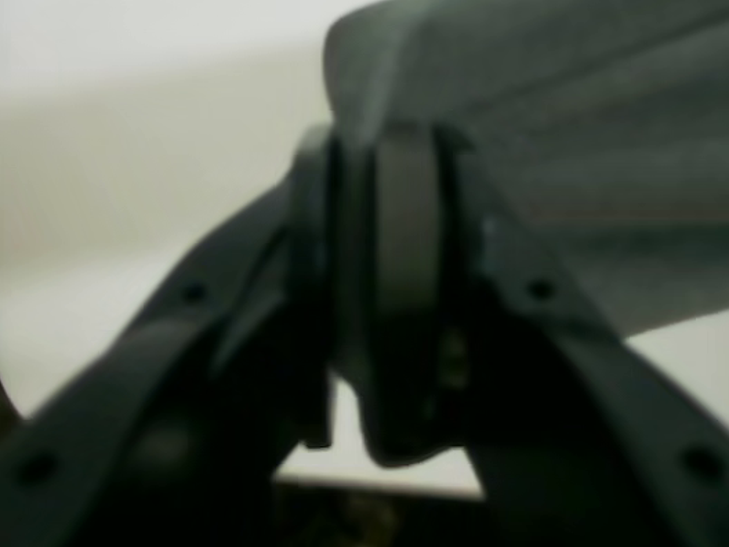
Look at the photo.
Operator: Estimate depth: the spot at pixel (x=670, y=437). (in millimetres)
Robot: roughly 66 millimetres
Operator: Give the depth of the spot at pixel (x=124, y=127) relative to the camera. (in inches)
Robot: roughly 11.4 inches
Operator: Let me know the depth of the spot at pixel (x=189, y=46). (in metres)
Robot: roughly 0.278 metres
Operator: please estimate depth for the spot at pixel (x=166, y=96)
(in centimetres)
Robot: roughly 28.3 centimetres
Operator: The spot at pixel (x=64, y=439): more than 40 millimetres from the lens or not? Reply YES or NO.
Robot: YES
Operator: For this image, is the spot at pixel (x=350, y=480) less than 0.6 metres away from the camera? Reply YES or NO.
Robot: YES
